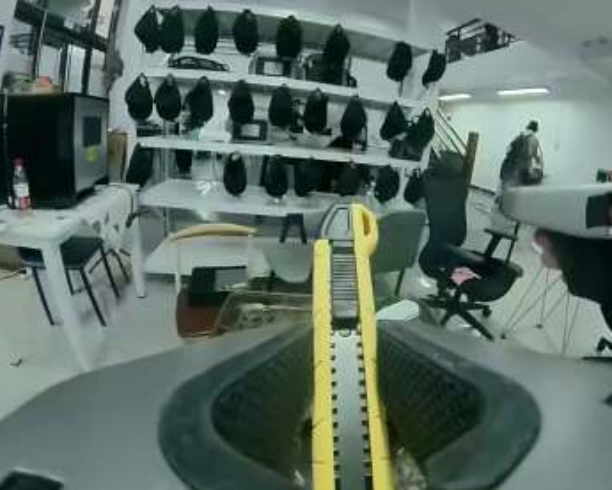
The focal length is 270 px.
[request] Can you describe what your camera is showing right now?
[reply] A yellow and black utility knife is close to the camera, with chairs, a white table and white shelves hung with rows of black bags in the room behind it.
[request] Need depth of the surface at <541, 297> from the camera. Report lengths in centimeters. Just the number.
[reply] 187
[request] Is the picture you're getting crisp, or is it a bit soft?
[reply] A bit soft
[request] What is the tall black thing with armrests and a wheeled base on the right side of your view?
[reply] An office chair
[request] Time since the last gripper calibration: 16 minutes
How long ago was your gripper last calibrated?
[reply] 16 minutes ago
